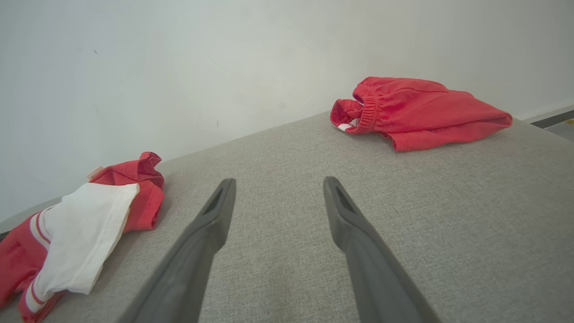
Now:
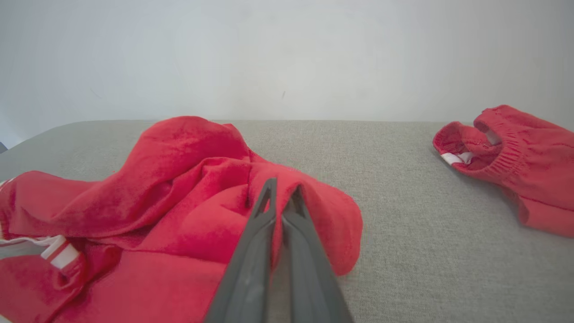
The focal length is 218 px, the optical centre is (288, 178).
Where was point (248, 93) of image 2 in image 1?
[186, 133]
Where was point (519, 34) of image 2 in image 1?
[380, 23]
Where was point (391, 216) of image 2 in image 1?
[305, 179]
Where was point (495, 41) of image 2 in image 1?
[364, 35]
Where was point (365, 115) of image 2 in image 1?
[292, 121]
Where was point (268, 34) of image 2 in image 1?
[187, 79]
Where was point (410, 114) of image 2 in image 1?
[326, 108]
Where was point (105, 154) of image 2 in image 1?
hidden
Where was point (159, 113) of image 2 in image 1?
hidden
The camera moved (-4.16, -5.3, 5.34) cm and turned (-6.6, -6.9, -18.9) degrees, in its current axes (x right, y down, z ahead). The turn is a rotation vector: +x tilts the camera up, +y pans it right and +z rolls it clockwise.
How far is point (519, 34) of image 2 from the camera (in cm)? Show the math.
In image 1: (380, 23)
Lens distortion: too large to triangulate
Depth ≈ 38.4 cm
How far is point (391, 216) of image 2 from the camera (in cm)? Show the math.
In image 1: (305, 179)
Lens distortion: small
Without the rotation = (305, 179) rotated by (6.6, 6.9, 18.9) degrees = (334, 164)
Parallax in x = 334 − 391 = -57 px
Pixels from centre = 334 − 288 = 46 px
Depth = (focal length × move right − pixels from centre × move ahead) / parallax = (218 × (-4.16) − 46 × 5.34) / (-57) = (-906.88 − 245.64) / (-57) = -1152.52 / (-57) = 20.2 cm
